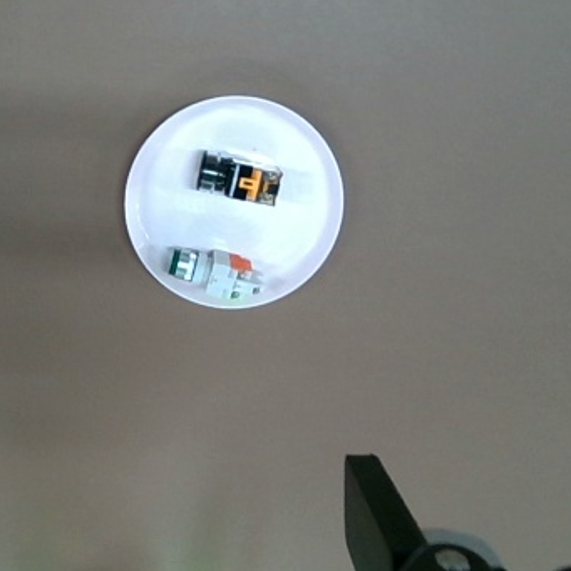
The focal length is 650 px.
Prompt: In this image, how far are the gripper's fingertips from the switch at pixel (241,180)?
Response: Around 15.2 inches, I'd say.

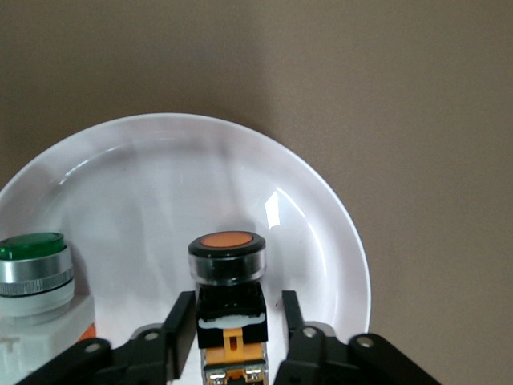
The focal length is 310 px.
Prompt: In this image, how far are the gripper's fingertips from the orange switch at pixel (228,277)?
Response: Around 1.9 inches, I'd say.

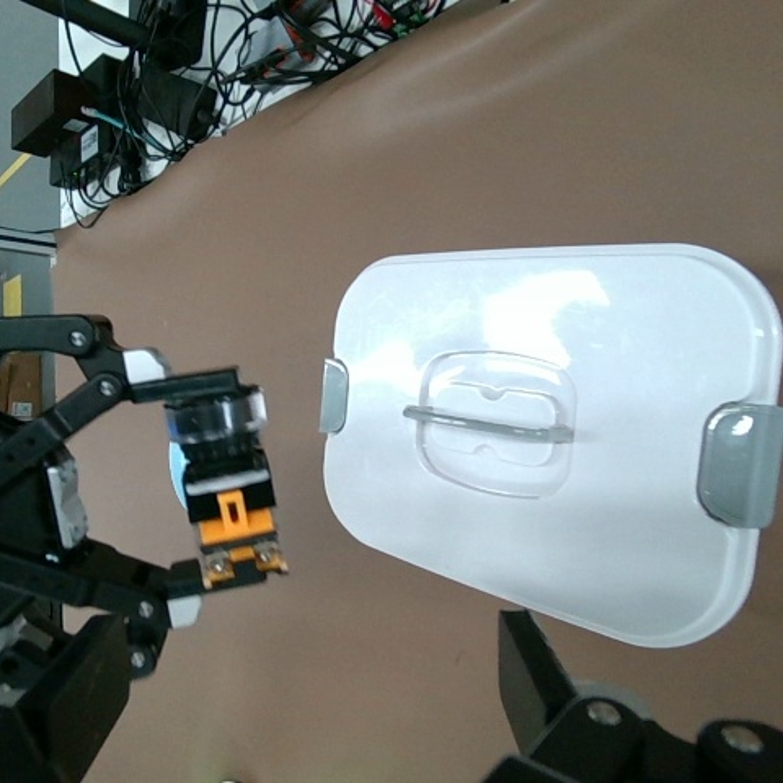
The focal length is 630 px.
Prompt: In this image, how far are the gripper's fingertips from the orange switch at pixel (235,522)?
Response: Around 1.8 inches, I'd say.

